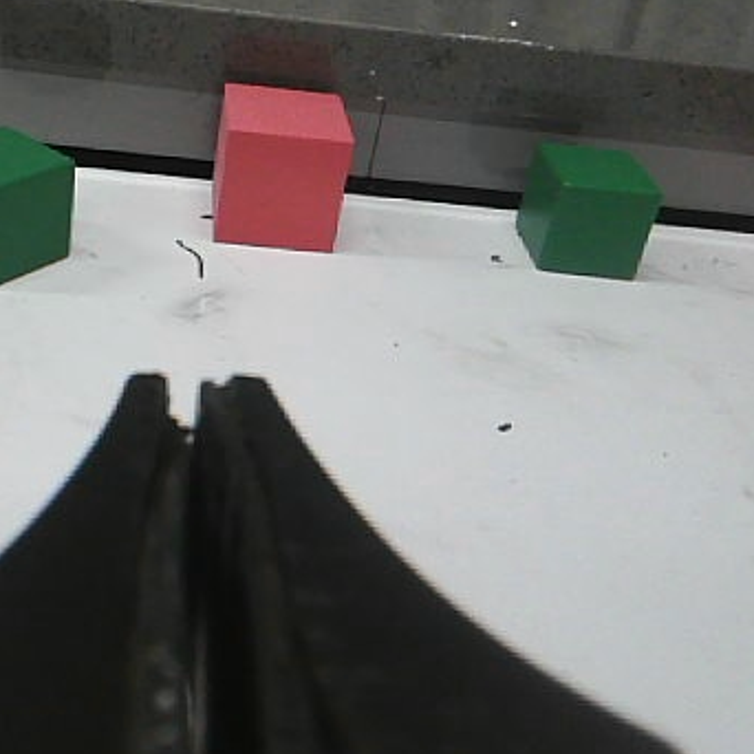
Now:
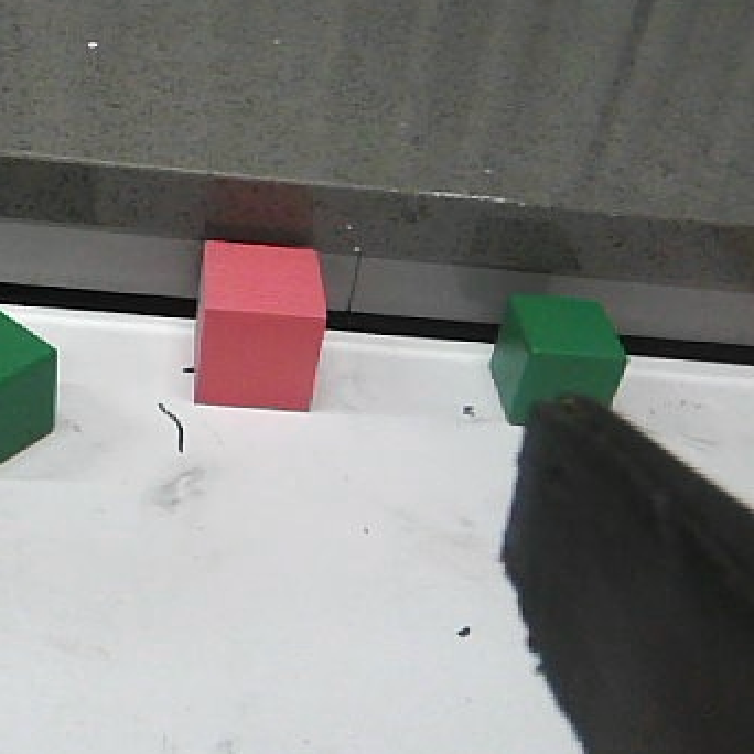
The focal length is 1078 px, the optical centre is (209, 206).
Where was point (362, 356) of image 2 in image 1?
[385, 213]
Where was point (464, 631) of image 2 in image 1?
[504, 427]
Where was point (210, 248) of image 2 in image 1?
[230, 90]
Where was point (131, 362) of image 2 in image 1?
[147, 208]
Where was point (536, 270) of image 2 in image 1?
[564, 123]
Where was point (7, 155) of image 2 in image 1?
out of view
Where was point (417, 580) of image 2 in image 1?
[453, 387]
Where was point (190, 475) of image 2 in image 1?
[211, 296]
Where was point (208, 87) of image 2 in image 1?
out of view
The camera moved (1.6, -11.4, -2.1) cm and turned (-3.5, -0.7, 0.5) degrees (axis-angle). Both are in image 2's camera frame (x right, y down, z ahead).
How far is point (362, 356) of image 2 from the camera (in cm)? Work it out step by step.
Match in image 1: (385, 213)
Lens distortion: small
Corrected for the turn = (385, 213) rotated by (3.5, 0.7, -0.5) degrees = (399, 145)
Shift in y = 145 - 356 = -211 px
Pixels from centre = 145 - 206 = -61 px
Depth = (focal length × move down - pixels from centre × move ahead) / shift = (1078 × (-11.4) - (-61) × (-2.1)) / (-211) = (-12289.2 - 128.1) / (-211) = -12417.3 / (-211) = 58.8 cm
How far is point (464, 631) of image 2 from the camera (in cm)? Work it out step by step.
Match in image 1: (504, 427)
Lens distortion: small
Corrected for the turn = (504, 427) rotated by (3.5, 0.7, -0.5) degrees = (517, 357)
Shift in y = 357 - 631 = -274 px
Pixels from centre = 357 - 206 = 151 px
Depth = (focal length × move down - pixels from centre × move ahead) / shift = (1078 × (-11.4) - 151 × (-2.1)) / (-274) = (-12289.2 - (-317.1)) / (-274) = -11972.1 / (-274) = 43.7 cm
